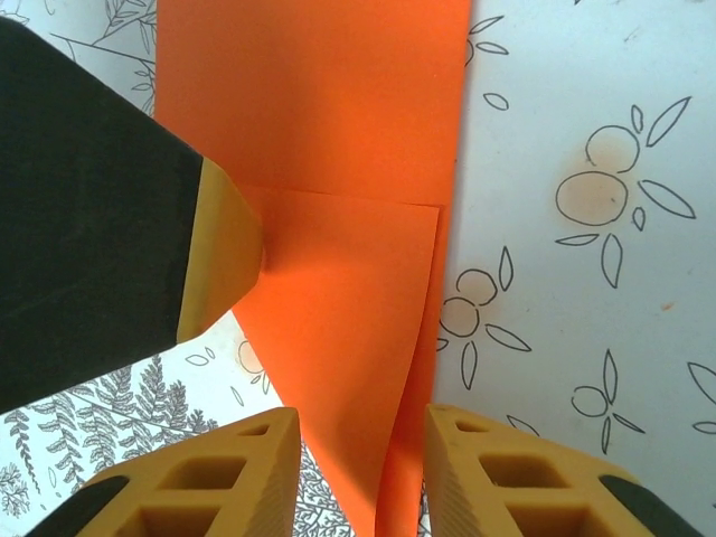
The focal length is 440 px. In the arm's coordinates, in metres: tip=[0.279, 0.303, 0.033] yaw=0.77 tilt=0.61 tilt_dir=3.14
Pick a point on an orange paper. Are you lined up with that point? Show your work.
Orange paper: at (309, 95)
Going straight down, the gripper lands at: (390, 404)
Offset right in the picture ≈ -0.022 m
Offset up in the picture ≈ 0.077 m
Picture right, in the arm's axes = (cos(yaw), sin(yaw)) = (cos(0.77), sin(0.77)) = (0.718, 0.696)
Picture up, in the arm's axes = (-sin(yaw), cos(yaw)) = (-0.696, 0.718)
Move = offset right * picture right + offset up * picture up = -0.022 * (0.718, 0.696) + 0.077 * (-0.696, 0.718) = (-0.069, 0.040) m
Target = tip + move = (0.279, 0.303) + (-0.069, 0.040) = (0.210, 0.343) m
Distance to move = sqrt((-0.069)^2 + 0.040^2) = 0.080 m
Lined up (within 0.02 m)? 0.080 >= 0.02, so no
